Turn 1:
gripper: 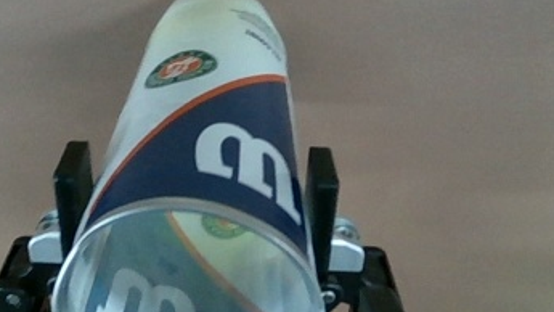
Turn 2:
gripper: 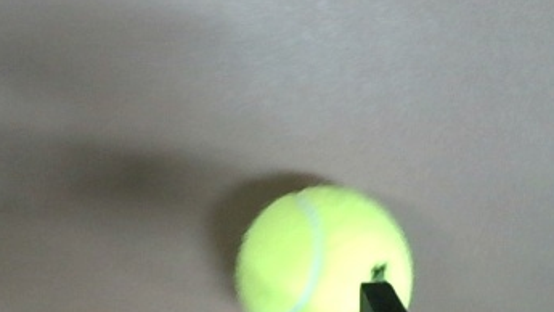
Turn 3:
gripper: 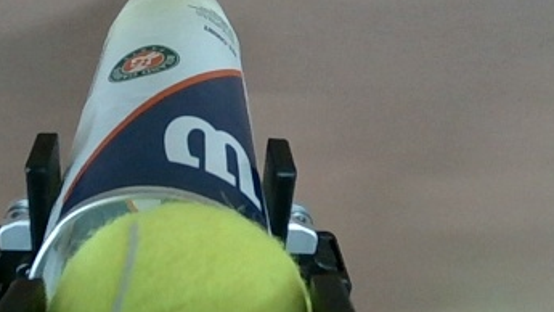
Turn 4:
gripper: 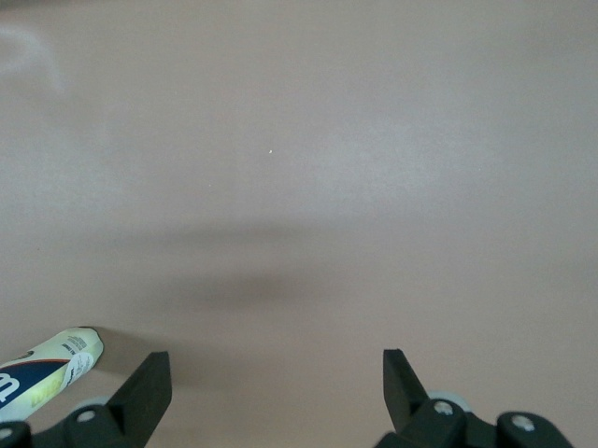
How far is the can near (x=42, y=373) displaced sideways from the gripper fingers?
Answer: 31.1 cm to the left or so.
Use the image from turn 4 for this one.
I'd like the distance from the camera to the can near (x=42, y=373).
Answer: The depth is 45.0 cm.
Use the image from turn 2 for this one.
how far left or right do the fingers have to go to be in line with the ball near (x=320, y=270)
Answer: Maybe 4.7 cm to the right.
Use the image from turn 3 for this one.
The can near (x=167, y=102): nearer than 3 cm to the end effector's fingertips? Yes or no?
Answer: No
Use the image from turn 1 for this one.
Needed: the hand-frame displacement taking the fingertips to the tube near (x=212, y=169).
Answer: Head 0.9 cm to the right, 3.4 cm up and 0.4 cm forward.
